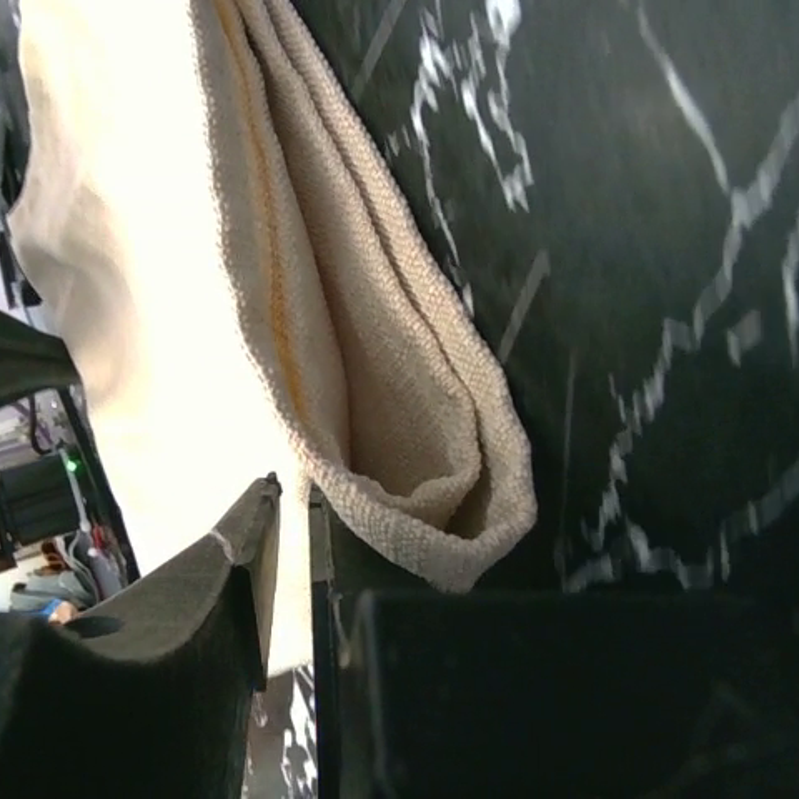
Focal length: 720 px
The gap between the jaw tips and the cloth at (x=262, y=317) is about 4.6 cm.
